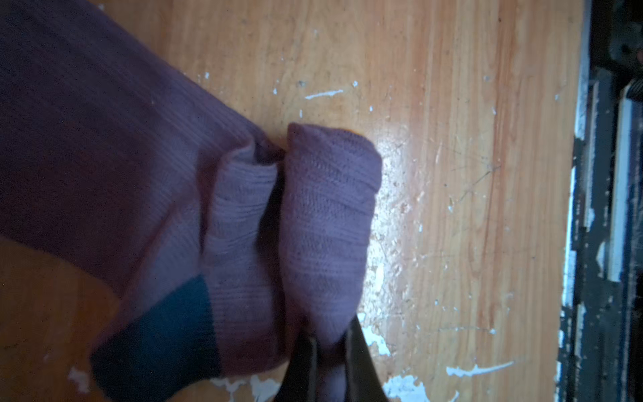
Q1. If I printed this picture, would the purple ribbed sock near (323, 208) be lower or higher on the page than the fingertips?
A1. higher

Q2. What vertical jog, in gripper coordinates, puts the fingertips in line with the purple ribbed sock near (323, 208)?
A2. 1.9 inches up

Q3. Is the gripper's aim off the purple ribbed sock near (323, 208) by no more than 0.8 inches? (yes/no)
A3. no

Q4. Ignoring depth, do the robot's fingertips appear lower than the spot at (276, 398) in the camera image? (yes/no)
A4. no

